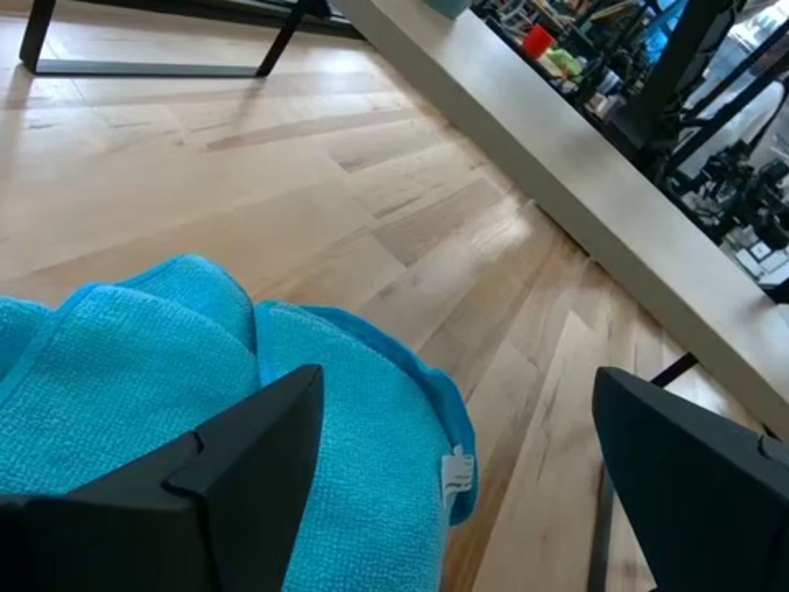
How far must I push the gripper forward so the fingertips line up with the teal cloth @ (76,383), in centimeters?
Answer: The axial distance from the jaws to the teal cloth @ (76,383) is 6.2 centimetres.
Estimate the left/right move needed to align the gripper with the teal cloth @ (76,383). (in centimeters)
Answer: The side-to-side move that centers the gripper on the teal cloth @ (76,383) is 12.7 centimetres left.
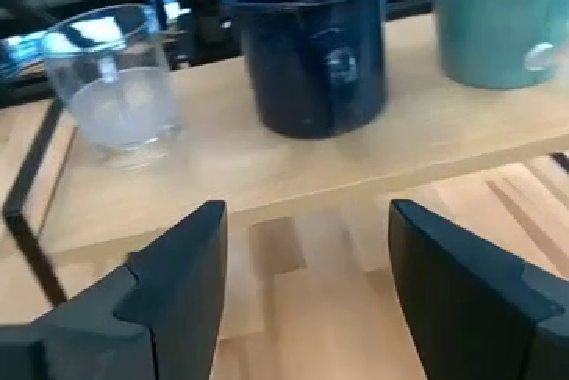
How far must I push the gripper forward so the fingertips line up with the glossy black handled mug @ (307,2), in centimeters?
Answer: The axial distance from the jaws to the glossy black handled mug is 17.2 centimetres.
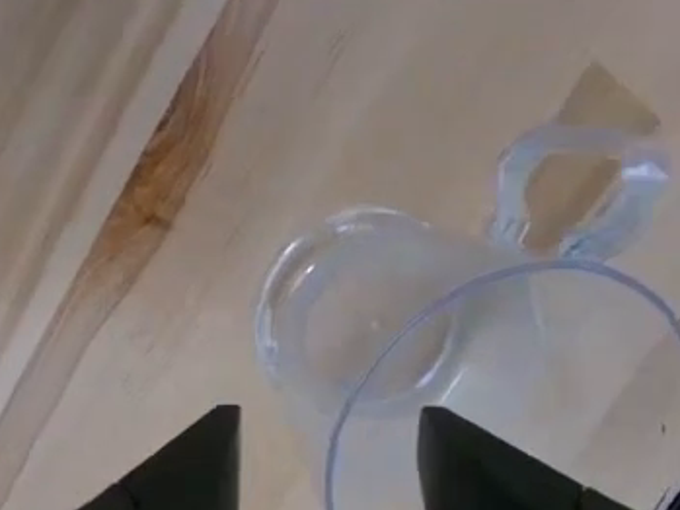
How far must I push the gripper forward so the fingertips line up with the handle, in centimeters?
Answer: The axial distance from the jaws to the handle is 9.8 centimetres.
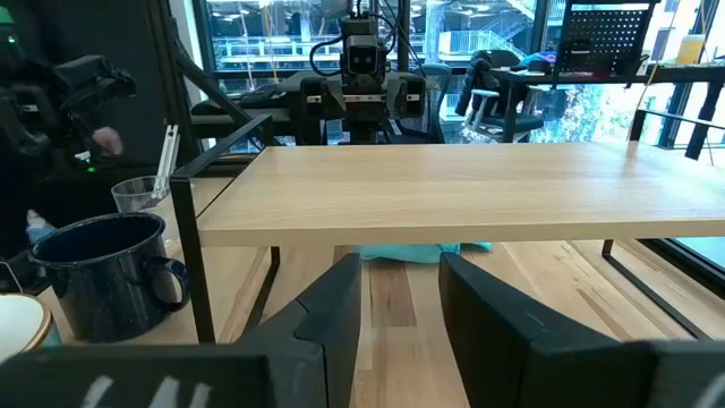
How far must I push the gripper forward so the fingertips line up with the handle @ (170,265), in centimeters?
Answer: The axial distance from the jaws to the handle @ (170,265) is 19.6 centimetres.
